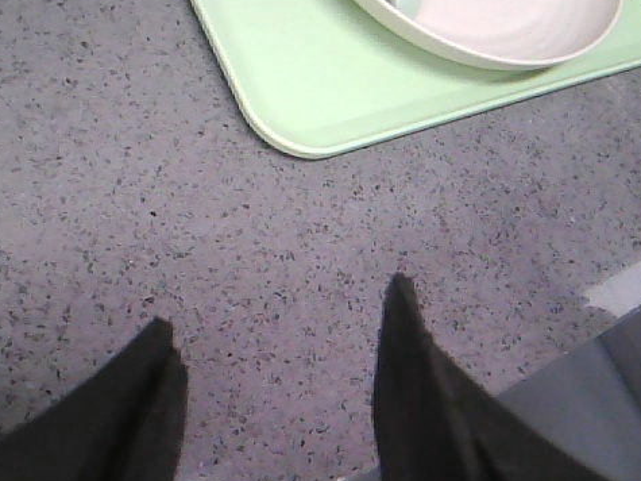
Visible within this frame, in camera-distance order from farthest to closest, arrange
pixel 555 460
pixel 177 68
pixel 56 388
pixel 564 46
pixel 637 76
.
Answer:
1. pixel 637 76
2. pixel 564 46
3. pixel 177 68
4. pixel 56 388
5. pixel 555 460

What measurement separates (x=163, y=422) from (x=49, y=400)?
0.152 meters

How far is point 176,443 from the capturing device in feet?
0.386

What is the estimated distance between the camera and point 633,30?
0.446m

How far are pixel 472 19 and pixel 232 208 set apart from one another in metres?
0.198

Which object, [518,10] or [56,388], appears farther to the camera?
[518,10]

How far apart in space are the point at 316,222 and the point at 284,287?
0.119 feet

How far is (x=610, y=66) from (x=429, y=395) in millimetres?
384

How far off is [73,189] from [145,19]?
96mm

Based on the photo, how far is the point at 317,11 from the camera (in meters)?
0.348

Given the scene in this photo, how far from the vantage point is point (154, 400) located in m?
0.102

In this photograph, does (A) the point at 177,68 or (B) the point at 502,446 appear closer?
(B) the point at 502,446

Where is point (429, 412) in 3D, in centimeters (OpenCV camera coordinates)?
(1.6, 2.5, 9.7)

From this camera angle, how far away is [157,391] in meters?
0.103

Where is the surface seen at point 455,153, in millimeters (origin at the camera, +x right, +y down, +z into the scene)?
(71, -46, 352)

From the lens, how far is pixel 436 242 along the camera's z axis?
1.070 feet

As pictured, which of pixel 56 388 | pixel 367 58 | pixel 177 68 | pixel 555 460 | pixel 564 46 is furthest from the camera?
pixel 564 46

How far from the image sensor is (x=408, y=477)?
0.103 metres

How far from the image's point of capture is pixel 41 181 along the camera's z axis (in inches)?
10.39

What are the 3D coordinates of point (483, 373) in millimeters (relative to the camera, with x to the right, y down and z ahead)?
(74, 61, 309)

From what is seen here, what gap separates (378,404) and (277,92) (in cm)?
22.3

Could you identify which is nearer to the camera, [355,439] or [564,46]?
[355,439]

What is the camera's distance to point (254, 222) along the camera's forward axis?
0.964ft
